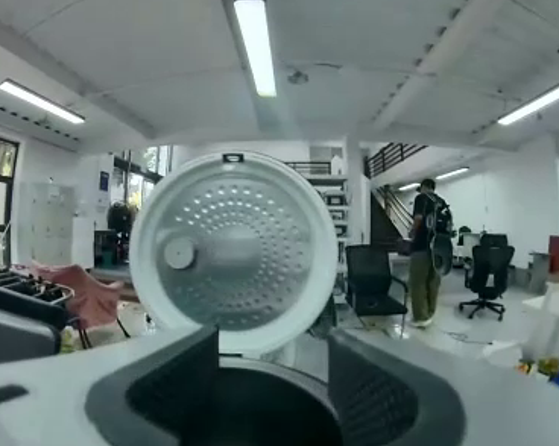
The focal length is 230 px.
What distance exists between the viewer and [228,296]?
0.931 feet

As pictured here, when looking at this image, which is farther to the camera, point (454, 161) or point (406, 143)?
point (454, 161)

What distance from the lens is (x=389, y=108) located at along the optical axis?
2.910 m

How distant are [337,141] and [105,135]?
4.068 metres

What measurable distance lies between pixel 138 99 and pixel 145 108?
26.0 cm

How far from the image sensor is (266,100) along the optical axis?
9.361 feet

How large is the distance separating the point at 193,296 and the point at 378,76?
9.761 feet

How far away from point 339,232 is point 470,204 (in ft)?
11.057

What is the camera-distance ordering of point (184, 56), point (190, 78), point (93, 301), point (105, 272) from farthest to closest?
point (105, 272) → point (190, 78) → point (184, 56) → point (93, 301)

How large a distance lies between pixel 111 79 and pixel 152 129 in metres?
1.438

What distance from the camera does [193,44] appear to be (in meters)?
1.728

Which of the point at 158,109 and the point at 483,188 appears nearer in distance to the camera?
the point at 158,109

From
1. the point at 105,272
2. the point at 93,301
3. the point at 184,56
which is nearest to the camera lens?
the point at 93,301

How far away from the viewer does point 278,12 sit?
1452mm

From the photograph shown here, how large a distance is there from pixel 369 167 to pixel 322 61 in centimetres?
368.6

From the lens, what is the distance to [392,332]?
219.7cm

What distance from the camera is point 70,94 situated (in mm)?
1871

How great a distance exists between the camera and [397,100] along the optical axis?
2677 mm

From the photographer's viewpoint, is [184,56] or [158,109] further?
[158,109]

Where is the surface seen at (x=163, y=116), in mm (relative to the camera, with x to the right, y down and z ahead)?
(-1751, -1628, 3048)

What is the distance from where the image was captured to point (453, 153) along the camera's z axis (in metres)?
3.972

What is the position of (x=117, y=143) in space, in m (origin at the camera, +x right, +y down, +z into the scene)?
(-2.875, -1.425, 3.436)

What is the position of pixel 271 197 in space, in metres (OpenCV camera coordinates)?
(-0.011, -0.033, 0.297)
